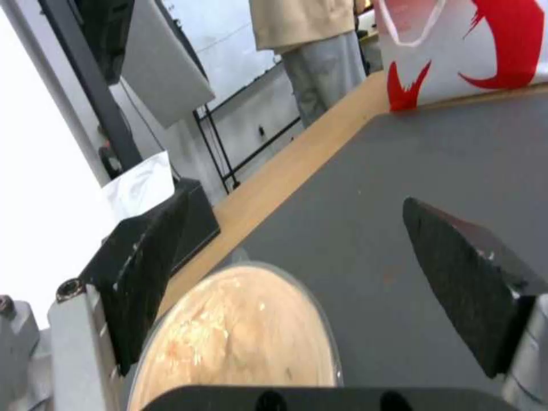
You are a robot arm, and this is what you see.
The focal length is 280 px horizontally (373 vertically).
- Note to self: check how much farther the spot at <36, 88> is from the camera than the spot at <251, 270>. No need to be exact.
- 25 cm
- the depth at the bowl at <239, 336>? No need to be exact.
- 28 cm
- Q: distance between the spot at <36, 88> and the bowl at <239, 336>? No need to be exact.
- 57 cm
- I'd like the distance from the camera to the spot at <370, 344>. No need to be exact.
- 25 cm
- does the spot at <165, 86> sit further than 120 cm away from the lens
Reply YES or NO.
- YES
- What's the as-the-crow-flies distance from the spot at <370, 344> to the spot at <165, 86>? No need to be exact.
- 176 cm
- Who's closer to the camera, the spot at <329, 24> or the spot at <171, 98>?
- The spot at <329, 24>
